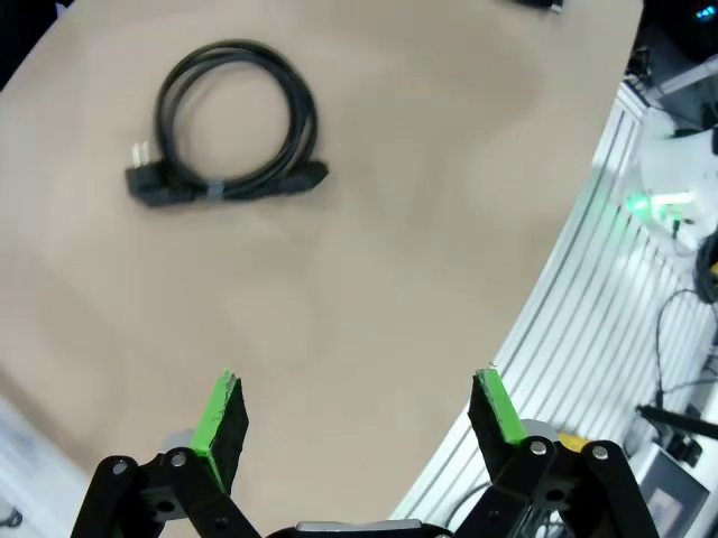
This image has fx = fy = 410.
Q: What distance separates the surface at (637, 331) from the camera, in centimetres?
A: I'd say 57.3 centimetres.
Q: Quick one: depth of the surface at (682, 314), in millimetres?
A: Estimated at 596 millimetres.
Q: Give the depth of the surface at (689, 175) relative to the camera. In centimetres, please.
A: 47.1 centimetres or so.
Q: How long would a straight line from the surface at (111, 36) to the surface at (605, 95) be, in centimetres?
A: Estimated: 56.6 centimetres.
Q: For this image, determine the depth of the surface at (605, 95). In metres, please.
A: It's 0.401 metres away.
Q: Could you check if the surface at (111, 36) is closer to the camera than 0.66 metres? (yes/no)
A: Yes.
